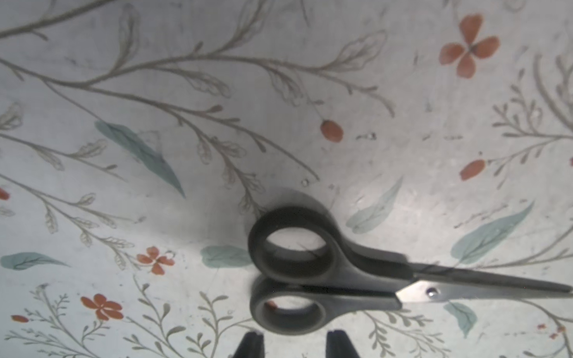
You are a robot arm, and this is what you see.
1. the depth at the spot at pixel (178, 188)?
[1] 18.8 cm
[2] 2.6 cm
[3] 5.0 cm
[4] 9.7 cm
4
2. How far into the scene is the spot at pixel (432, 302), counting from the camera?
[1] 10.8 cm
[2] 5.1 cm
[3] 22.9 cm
1
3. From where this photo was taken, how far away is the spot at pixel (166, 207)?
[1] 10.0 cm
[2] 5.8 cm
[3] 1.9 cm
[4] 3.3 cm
1
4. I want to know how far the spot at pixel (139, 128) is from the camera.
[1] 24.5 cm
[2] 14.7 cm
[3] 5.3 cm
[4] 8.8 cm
4
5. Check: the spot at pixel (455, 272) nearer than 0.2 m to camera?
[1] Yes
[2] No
1
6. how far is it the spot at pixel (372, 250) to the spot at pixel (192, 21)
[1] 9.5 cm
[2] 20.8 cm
1
